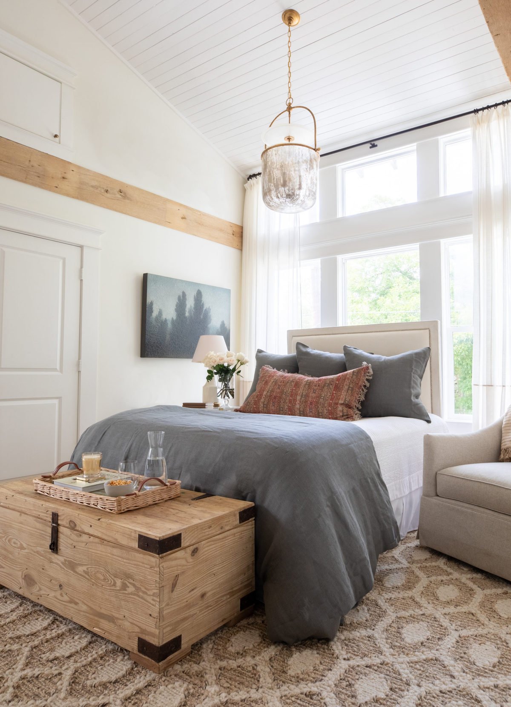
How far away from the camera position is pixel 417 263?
455cm

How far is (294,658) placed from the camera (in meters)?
1.54

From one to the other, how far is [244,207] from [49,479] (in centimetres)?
425

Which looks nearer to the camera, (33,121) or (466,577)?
(466,577)

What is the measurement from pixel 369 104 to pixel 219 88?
1346 mm

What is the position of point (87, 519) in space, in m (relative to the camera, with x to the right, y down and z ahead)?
(-0.55, 0.55, 1.64)

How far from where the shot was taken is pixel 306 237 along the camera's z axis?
17.1 ft

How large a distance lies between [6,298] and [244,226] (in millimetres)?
2841

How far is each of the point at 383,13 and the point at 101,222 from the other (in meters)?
2.63

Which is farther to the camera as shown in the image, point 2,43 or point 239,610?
point 2,43

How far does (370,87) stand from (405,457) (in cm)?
322

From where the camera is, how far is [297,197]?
2.92 m

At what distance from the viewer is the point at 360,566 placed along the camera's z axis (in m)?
1.81

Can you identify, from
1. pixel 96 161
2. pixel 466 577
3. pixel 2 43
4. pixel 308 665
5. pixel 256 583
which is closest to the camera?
pixel 308 665

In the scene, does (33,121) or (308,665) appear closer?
(308,665)

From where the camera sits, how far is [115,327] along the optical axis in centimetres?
420

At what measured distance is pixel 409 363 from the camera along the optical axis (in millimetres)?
3051

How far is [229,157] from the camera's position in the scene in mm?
5355

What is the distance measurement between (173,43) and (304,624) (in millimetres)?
4301

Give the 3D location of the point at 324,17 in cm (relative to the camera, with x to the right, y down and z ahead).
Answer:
(50, -244, 362)

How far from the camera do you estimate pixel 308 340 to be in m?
4.02

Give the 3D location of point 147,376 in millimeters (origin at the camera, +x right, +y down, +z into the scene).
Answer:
(-970, 209, 4473)

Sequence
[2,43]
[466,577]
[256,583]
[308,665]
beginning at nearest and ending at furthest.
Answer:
[308,665], [256,583], [466,577], [2,43]
